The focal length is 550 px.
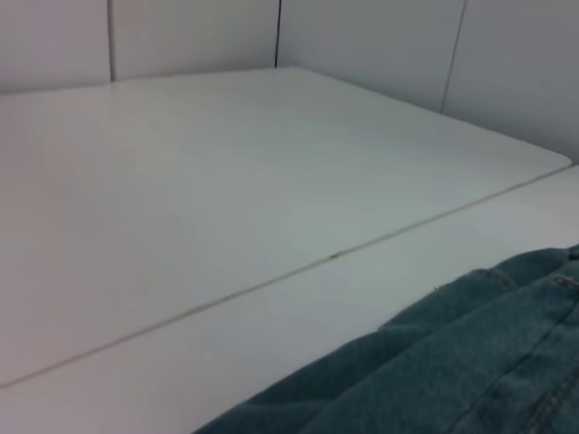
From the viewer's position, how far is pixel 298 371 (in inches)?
12.70

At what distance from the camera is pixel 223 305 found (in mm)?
386

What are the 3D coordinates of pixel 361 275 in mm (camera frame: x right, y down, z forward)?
(62, 44, 437)

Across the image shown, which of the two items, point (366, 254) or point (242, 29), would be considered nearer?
point (366, 254)

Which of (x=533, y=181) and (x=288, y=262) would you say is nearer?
(x=288, y=262)

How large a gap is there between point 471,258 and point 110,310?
0.300 meters

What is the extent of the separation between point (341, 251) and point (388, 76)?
58.9cm

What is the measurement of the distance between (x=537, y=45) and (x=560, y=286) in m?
0.502

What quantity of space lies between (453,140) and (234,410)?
59.1cm

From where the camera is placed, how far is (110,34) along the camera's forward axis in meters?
0.851

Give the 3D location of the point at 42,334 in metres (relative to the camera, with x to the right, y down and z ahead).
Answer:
(-0.148, 0.071, 0.344)

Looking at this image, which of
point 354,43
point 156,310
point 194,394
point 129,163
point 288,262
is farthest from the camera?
point 354,43

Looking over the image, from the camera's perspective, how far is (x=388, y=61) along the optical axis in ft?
3.155

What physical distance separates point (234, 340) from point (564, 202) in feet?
1.431

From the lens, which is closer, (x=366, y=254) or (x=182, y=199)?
(x=366, y=254)

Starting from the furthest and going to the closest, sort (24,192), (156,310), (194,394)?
1. (24,192)
2. (156,310)
3. (194,394)

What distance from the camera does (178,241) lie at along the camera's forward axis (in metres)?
0.457

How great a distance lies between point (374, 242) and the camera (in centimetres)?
48.7

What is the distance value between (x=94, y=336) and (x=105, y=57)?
0.627 meters

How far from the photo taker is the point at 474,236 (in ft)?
1.699

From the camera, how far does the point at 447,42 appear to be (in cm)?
87.5

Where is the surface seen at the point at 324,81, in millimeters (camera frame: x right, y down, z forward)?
(76, -258, 1029)

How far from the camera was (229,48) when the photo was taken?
3.360 ft
